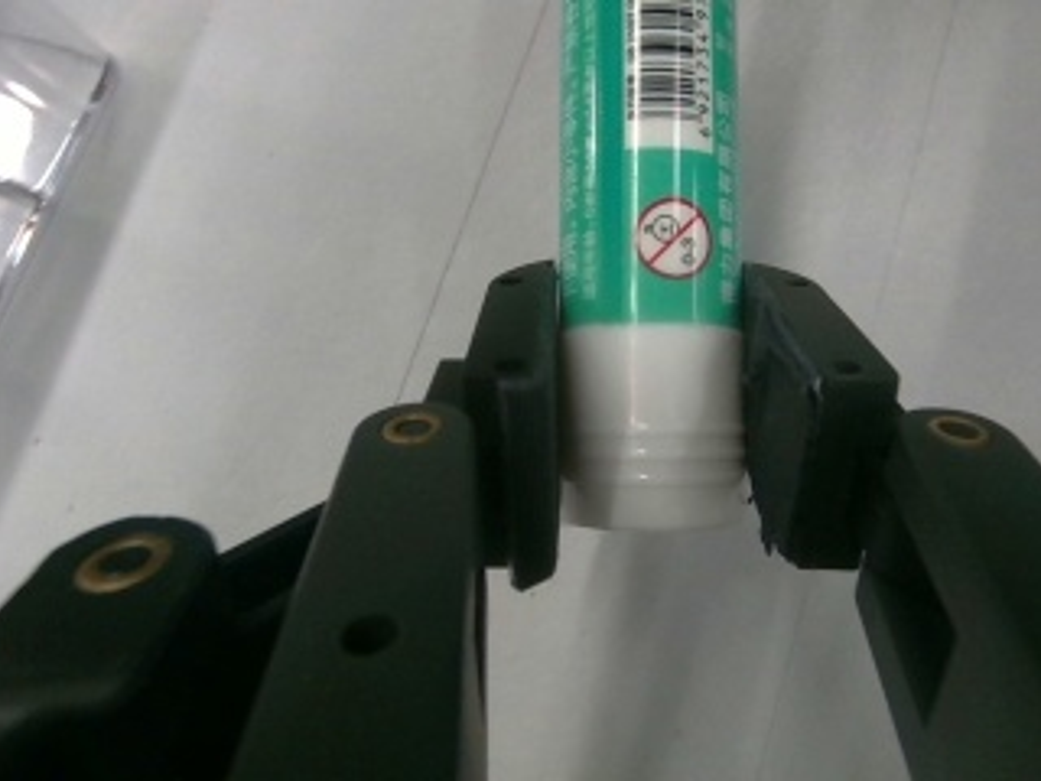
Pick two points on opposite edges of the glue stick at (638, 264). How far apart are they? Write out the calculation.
Actual span ≈ 2.2 cm
Endpoints: (557, 266), (739, 263)
Span in the image = √((739 - 557)² + (266 - 263)²) = 182 px
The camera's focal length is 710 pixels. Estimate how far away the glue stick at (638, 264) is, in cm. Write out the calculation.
Distance = focal length × actual span / span in the image = 710 × 2.2 / 182 = 8.6 cm
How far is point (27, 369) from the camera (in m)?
0.167
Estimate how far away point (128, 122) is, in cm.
17.9
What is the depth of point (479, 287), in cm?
15.8
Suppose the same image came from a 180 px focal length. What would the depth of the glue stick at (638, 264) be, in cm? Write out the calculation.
Distance = focal length × actual span / span in the image = 180 × 2.2 / 182 = 2.2 cm
